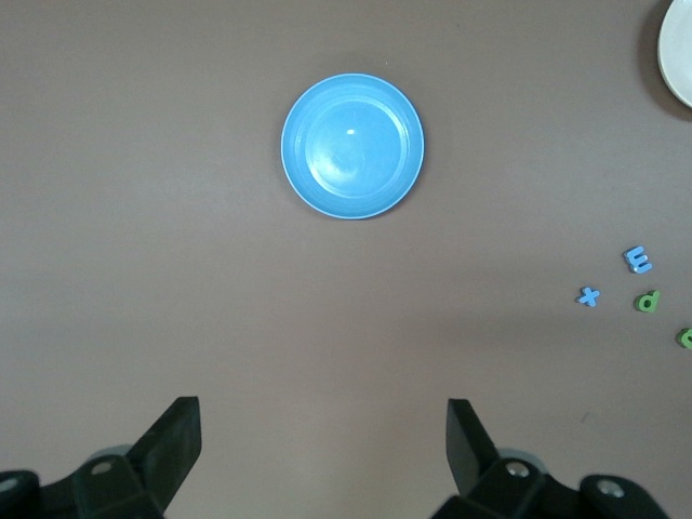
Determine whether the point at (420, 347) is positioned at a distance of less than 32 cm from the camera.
no
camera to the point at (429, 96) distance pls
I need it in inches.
23.4 in
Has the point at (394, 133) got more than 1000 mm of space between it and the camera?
no
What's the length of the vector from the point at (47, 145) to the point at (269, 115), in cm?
34.5 cm
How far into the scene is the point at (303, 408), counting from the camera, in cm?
65.0 cm
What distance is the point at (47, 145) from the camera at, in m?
0.629 m
